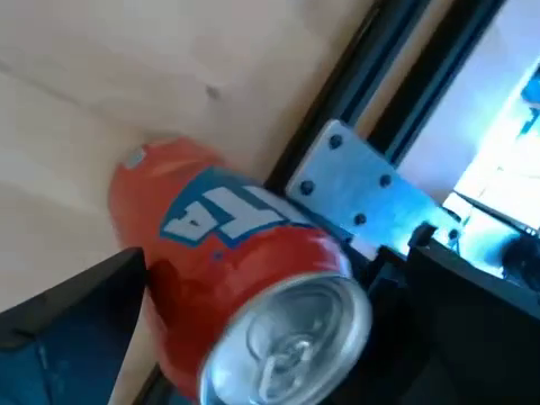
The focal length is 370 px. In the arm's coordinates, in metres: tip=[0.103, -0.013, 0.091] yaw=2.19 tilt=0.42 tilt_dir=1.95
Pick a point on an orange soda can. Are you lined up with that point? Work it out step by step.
Orange soda can: pixel (226, 270)
Spot straight below the gripper: (188, 153)
Gap right in the image ≈ -0.021 m (measured in the arm's xy plane; from this camera angle, the point appears right of the landing spot)
Gap up in the image ≈ 0.007 m (measured in the arm's xy plane; from this camera angle, the point appears below the landing spot)
Image right, in the arm's axes = (cos(yaw), sin(yaw)) = (cos(2.19), sin(2.19)) = (-0.580, 0.814)
Image up, in the arm's axes = (-sin(yaw), cos(yaw)) = (-0.814, -0.580)
Move = gap right * image right + gap up * image up = -0.021 * (-0.580, 0.814) + 0.007 * (-0.814, -0.580) = (0.006, -0.021) m
Goal = tip + move = (0.103, -0.013) + (0.006, -0.021) = (0.109, -0.034) m
Distance to move = sqrt(0.006^2 + (-0.021)^2) = 0.022 m
Lined up (within 0.02 m)? 0.022 >= 0.02, so no
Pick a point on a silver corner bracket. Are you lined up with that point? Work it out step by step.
Silver corner bracket: pixel (362, 192)
Spot straight below the gripper: (188, 153)
Gap right in the image ≈ 0.108 m
Gap up in the image ≈ -0.035 m
Image right, in the arm's axes = (cos(yaw), sin(yaw)) = (cos(2.19), sin(2.19)) = (-0.580, 0.814)
Image up, in the arm's axes = (-sin(yaw), cos(yaw)) = (-0.814, -0.580)
Move = gap right * image right + gap up * image up = 0.108 * (-0.580, 0.814) + (-0.035) * (-0.814, -0.580) = (-0.034, 0.108) m
Goal = tip + move = (0.103, -0.013) + (-0.034, 0.108) = (0.069, 0.095) m
Distance to move = sqrt((-0.034)^2 + 0.108^2) = 0.113 m
Lined up (within 0.02 m)? 0.113 >= 0.02, so no
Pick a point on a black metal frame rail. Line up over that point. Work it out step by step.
Black metal frame rail: pixel (419, 78)
Spot straight below the gripper: (188, 153)
Gap right in the image ≈ 0.157 m
Gap up in the image ≈ 0.032 m
Image right, in the arm's axes = (cos(yaw), sin(yaw)) = (cos(2.19), sin(2.19)) = (-0.580, 0.814)
Image up, in the arm's axes = (-sin(yaw), cos(yaw)) = (-0.814, -0.580)
Move = gap right * image right + gap up * image up = 0.157 * (-0.580, 0.814) + 0.032 * (-0.814, -0.580) = (-0.117, 0.109) m
Goal = tip + move = (0.103, -0.013) + (-0.117, 0.109) = (-0.014, 0.096) m
Distance to move = sqrt((-0.117)^2 + 0.109^2) = 0.160 m
Lined up already (within 0.02 m)? 0.160 >= 0.02, so no
